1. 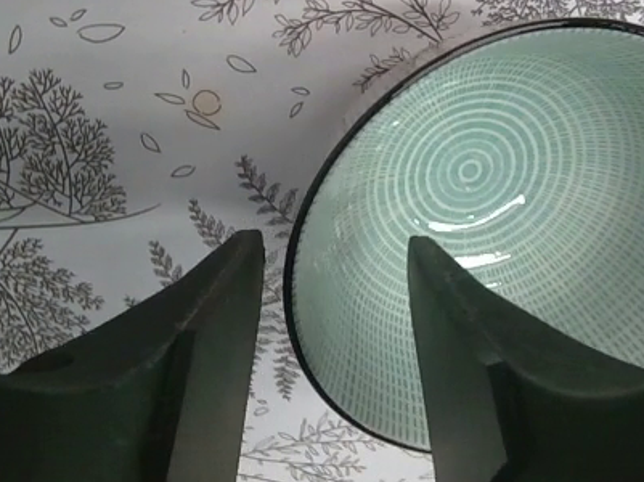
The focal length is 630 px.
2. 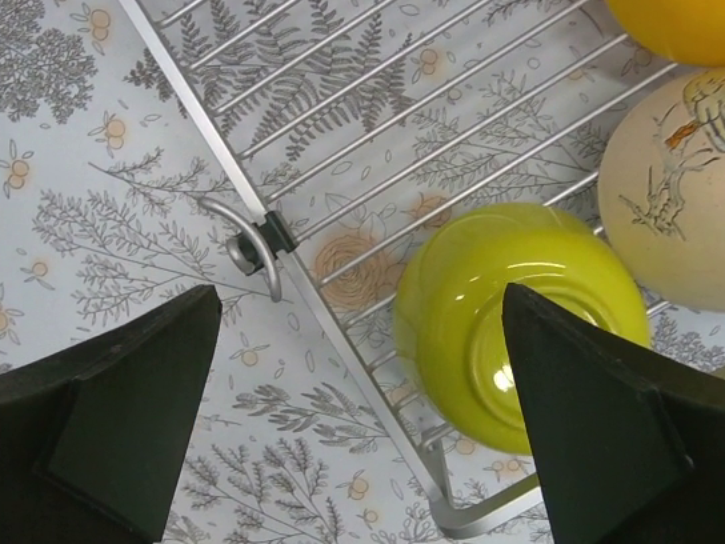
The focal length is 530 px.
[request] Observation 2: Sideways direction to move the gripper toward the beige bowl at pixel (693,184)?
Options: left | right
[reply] right
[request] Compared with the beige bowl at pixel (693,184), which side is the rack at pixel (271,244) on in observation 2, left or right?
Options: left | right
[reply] left
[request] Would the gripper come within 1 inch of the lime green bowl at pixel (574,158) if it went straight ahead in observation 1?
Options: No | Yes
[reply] No
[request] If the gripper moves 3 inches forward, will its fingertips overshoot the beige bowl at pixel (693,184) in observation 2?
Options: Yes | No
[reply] Yes
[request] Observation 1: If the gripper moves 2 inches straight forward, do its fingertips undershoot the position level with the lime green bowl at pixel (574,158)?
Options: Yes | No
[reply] No
